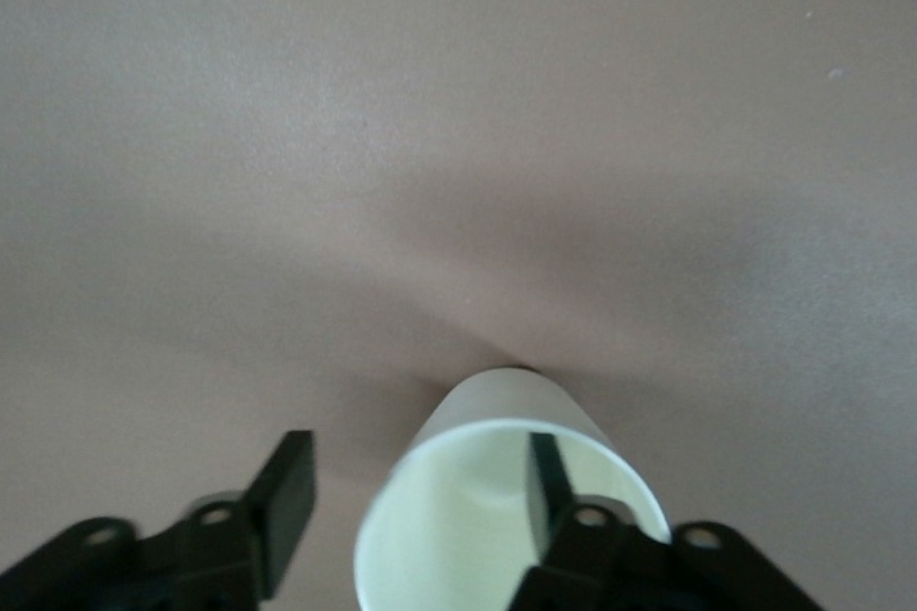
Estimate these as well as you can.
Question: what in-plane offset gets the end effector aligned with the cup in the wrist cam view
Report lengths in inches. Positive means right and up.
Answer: (+0.3, -1.4)

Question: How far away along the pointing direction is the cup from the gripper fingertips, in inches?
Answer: 0.9

